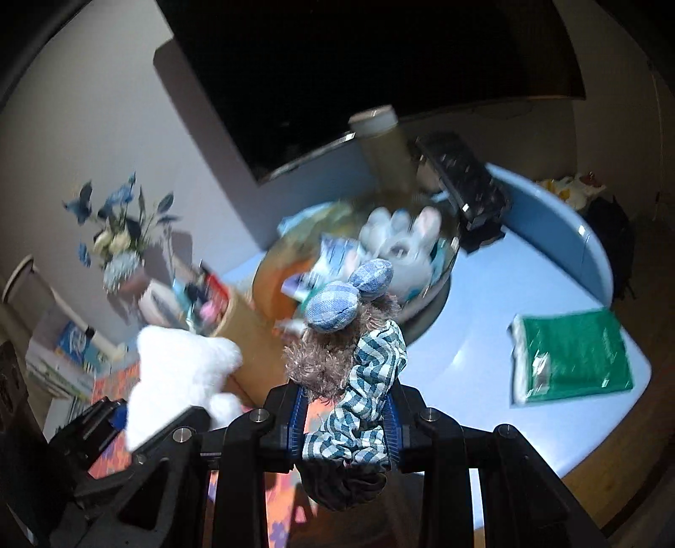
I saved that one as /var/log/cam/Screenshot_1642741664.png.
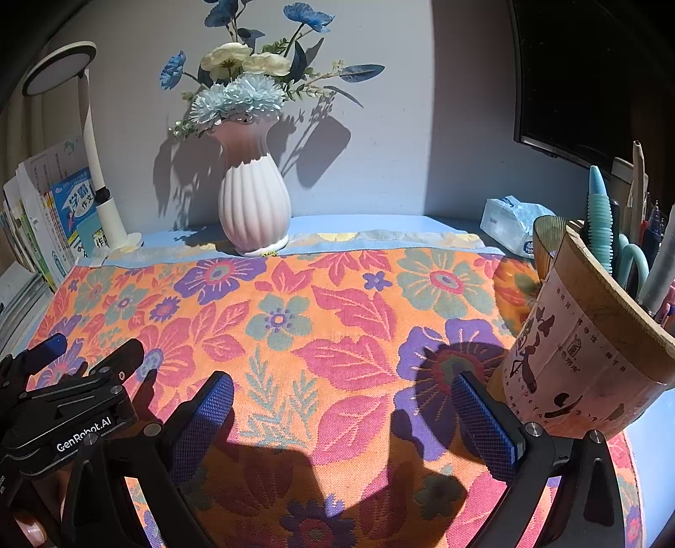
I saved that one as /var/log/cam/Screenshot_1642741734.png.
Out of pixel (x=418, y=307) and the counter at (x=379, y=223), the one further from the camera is the counter at (x=379, y=223).
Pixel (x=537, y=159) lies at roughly 312 millimeters from the camera.
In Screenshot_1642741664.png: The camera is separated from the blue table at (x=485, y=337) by 241 millimeters.
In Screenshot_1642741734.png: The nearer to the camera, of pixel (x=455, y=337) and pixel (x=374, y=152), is pixel (x=455, y=337).
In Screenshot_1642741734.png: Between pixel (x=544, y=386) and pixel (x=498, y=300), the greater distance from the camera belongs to pixel (x=498, y=300).
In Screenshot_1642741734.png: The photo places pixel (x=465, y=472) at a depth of 113 millimeters.
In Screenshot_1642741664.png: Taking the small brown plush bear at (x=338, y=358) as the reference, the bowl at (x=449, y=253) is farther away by 152 millimeters.
